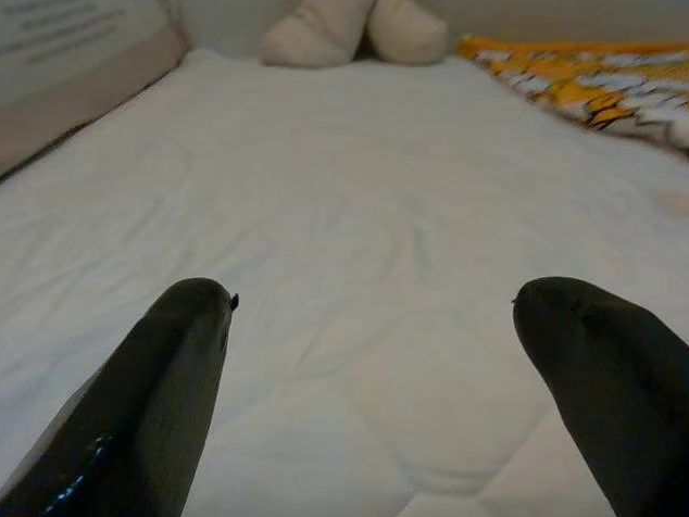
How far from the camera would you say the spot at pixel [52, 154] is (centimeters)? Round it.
60 centimetres
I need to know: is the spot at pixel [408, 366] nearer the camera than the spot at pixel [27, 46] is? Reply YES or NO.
YES
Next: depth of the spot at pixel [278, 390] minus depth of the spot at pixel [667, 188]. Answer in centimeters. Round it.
-23 centimetres
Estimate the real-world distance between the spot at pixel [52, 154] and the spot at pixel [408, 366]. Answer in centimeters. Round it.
58 centimetres
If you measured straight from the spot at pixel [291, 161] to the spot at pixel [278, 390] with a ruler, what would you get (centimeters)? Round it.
37 centimetres
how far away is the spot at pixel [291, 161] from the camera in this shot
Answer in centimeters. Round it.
58 centimetres
